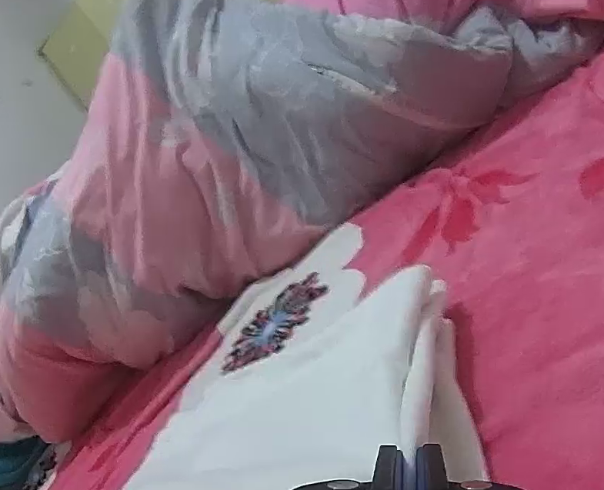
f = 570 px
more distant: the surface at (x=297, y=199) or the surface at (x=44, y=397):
surface at (x=44, y=397)
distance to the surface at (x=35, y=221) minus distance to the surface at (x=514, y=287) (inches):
15.5
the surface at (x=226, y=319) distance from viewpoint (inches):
24.1
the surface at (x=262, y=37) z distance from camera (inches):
22.9
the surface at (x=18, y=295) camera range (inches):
24.5
